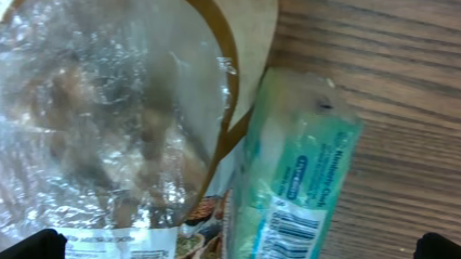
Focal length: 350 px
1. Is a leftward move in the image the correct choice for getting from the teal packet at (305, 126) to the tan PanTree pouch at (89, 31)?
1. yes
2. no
1
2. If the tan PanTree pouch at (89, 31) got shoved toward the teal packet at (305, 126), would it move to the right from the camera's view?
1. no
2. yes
2
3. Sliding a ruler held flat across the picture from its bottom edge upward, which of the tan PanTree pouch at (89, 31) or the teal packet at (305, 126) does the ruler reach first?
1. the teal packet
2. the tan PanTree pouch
1
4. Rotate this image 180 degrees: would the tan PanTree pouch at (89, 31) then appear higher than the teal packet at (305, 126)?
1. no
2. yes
1
